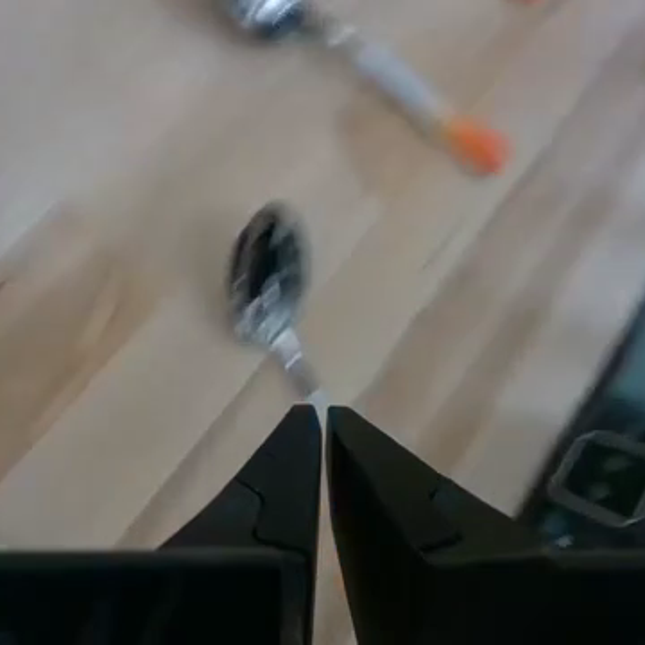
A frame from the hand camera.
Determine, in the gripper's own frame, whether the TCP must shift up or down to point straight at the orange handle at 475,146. up
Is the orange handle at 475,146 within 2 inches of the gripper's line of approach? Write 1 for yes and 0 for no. 0
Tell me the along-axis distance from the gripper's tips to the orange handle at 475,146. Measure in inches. 6.7 inches
